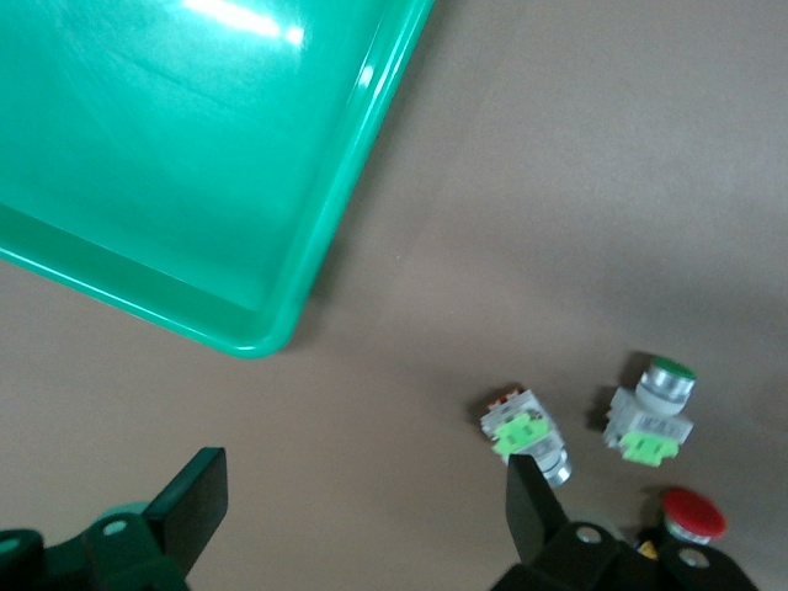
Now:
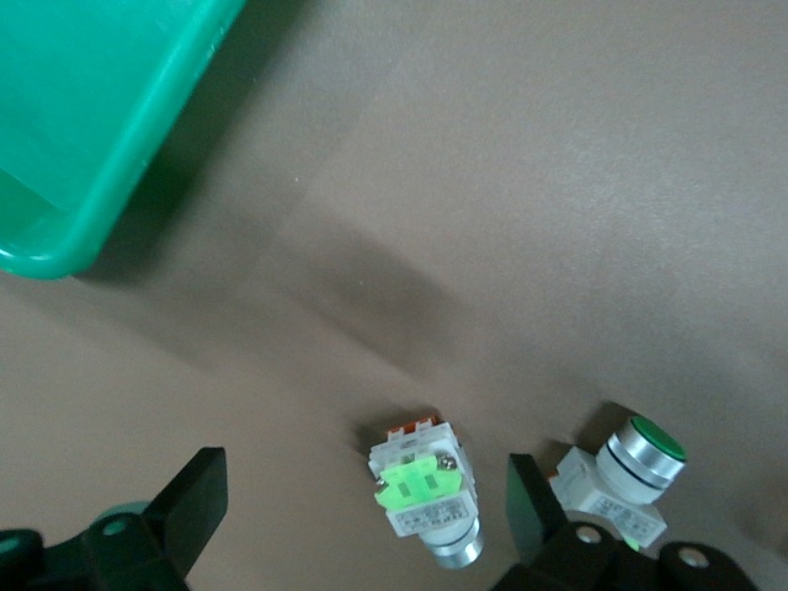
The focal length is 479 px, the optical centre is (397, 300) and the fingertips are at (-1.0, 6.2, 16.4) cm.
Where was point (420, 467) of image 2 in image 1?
[519, 422]
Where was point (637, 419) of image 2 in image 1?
[656, 359]
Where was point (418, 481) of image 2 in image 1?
[519, 431]
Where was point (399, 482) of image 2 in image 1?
[507, 435]
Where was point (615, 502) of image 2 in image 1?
[653, 418]
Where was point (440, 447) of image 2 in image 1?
[528, 406]
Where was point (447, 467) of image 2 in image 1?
[536, 418]
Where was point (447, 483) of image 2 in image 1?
[539, 429]
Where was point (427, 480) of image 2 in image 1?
[525, 430]
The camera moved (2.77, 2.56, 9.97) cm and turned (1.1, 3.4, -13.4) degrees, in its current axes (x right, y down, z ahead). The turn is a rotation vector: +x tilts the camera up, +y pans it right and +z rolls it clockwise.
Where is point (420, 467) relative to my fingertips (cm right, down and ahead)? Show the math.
Same point in image 1: (519, 422)
Lens distortion: small
Corrected for the turn = (519, 422) rotated by (-1.1, -3.4, 13.4) degrees = (458, 452)
Disparity in x = 458 - 420 = 38 px
Pixels from centre = 458 - 397 = 61 px
Depth = (focal length × move right - pixels from centre × move ahead) / disparity = (479 × 2.77 - 61 × 9.97) / 38 = (1326.83 - 608.17) / 38 = 718.66 / 38 = 18.9 cm
Right of the camera = (x - centre x) × depth / focal length = (420 - 397) × 18.9 / 479 = 0.9 cm
Down from the camera = (y - centre y) × depth / focal length = (467 - 300) × 18.9 / 479 = 6.6 cm
Offset = (right, down, depth) - fingertips = (0.9, 6.6, 18.9) - (-1.0, 6.2, 16.4) = (1.9, 0.4, 2.5) cm
Between the fingers? no
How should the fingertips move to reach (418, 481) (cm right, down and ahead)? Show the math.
Same point in image 1: (519, 431)
Lens distortion: small
Corrected for the turn = (519, 431) rotated by (-1.1, -3.4, 13.4) degrees = (456, 461)
Disparity in x = 456 - 418 = 38 px
Pixels from centre = 456 - 397 = 59 px
Depth = (focal length × move right - pixels from centre × move ahead) / disparity = (479 × 2.77 - 59 × 9.97) / 38 = (1326.83 - 588.23) / 38 = 738.6 / 38 = 19.4 cm
Right of the camera = (x - centre x) × depth / focal length = (418 - 397) × 19.4 / 479 = 0.9 cm
Down from the camera = (y - centre y) × depth / focal length = (481 - 300) × 19.4 / 479 = 7.3 cm
Offset = (right, down, depth) - fingertips = (0.9, 7.3, 19.4) - (-1.0, 6.2, 16.4) = (1.9, 1.1, 3.0) cm
Between the fingers? no
